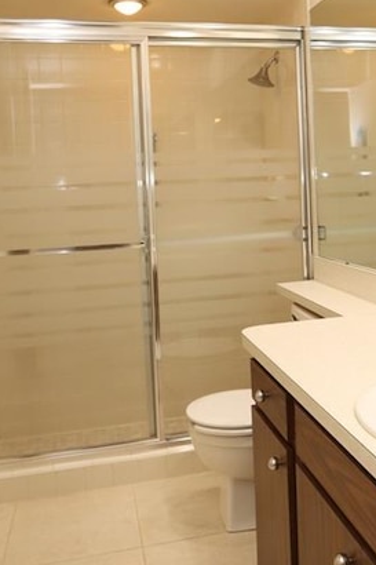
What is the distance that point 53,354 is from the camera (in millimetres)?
3151

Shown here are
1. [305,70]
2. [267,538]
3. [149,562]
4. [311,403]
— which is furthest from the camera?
[305,70]

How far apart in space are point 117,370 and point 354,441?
2.21 m

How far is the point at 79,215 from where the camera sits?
9.92 feet

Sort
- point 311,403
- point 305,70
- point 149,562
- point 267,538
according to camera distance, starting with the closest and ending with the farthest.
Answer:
point 311,403 < point 267,538 < point 149,562 < point 305,70

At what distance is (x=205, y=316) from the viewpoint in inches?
126

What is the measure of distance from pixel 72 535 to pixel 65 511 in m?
0.21

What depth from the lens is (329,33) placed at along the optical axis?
252 centimetres

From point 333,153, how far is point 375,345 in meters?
1.21

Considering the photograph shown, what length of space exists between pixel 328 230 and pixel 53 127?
4.60 feet

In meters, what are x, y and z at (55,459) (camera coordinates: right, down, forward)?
(-0.59, 0.79, 3.02)

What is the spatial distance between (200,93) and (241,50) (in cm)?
30

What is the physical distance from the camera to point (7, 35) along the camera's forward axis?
8.96ft

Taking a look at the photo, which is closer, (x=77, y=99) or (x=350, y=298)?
(x=350, y=298)

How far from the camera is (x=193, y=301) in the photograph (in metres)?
3.17

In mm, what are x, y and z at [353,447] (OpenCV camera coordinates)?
(294, 285, 1089)

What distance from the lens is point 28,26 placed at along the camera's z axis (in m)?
2.75

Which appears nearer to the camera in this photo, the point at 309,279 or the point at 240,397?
the point at 240,397

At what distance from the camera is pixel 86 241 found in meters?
3.04

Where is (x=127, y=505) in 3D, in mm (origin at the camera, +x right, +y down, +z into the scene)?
(-243, 932, 2789)

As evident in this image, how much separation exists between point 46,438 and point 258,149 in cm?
178

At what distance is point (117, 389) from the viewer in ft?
10.6
